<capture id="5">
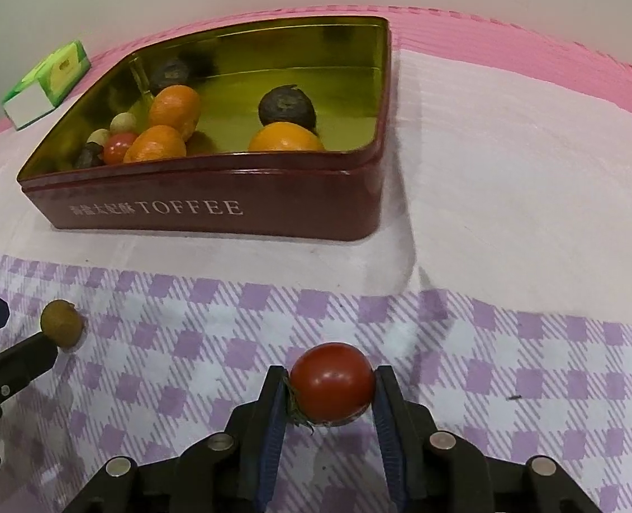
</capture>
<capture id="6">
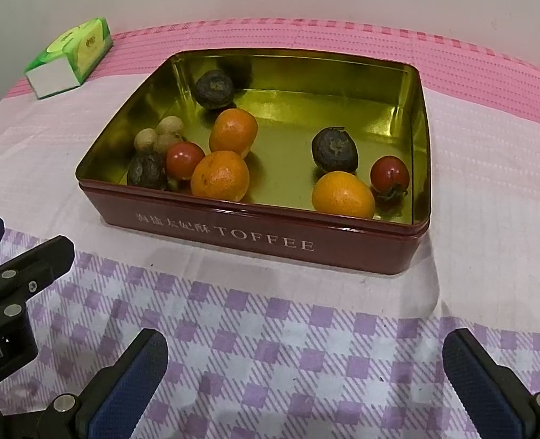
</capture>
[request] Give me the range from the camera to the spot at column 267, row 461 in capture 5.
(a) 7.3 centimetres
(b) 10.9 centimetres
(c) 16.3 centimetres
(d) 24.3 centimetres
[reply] (a)
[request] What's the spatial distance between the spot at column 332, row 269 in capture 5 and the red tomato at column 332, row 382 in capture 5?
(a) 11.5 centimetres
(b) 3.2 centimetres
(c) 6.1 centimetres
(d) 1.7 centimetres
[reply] (c)
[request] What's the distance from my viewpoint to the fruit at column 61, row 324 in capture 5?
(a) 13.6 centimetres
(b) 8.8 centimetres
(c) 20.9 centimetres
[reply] (a)
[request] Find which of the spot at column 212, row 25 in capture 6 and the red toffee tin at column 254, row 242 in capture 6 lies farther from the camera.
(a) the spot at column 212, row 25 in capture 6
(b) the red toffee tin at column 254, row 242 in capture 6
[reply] (a)
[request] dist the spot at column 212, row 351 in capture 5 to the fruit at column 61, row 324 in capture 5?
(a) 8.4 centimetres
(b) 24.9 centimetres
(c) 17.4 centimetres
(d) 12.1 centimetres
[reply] (a)
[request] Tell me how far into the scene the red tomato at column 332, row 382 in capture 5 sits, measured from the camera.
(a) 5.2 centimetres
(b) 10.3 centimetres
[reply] (b)
